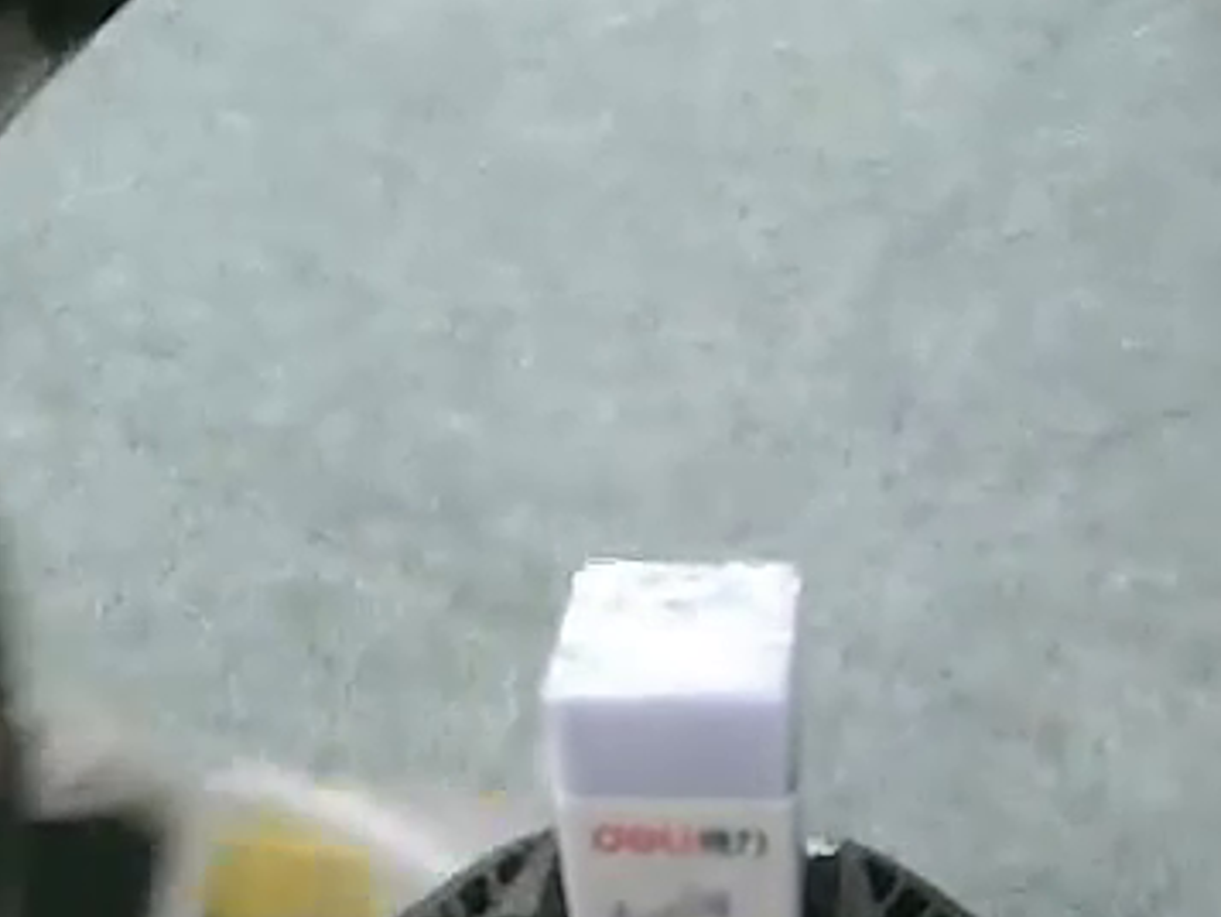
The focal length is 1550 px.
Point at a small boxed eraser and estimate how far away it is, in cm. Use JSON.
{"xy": [665, 696], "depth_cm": 11.4}
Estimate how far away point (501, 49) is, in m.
0.572
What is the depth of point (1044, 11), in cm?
49.7
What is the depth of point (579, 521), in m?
0.446
